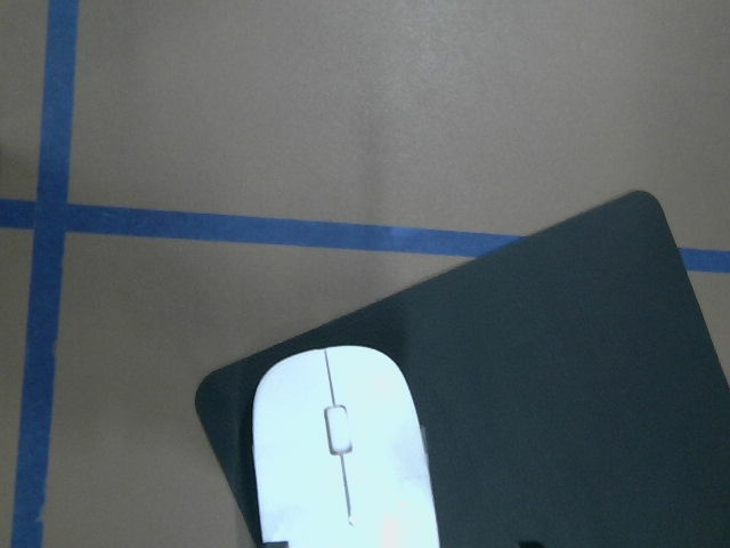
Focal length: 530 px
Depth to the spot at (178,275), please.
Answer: It's 192mm away.
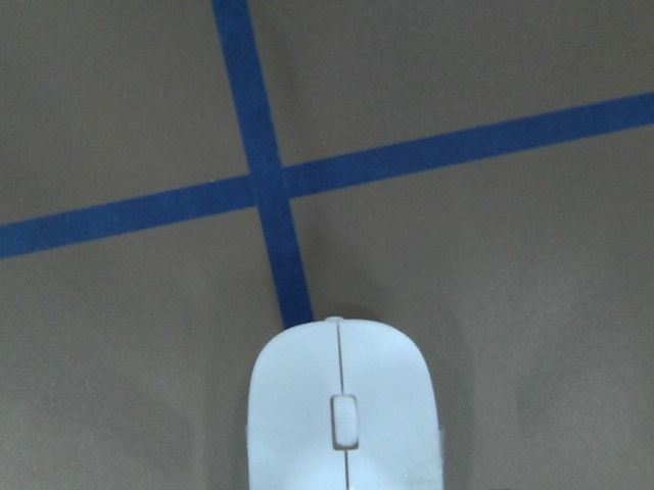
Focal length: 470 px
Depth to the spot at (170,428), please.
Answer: It's 157mm away.
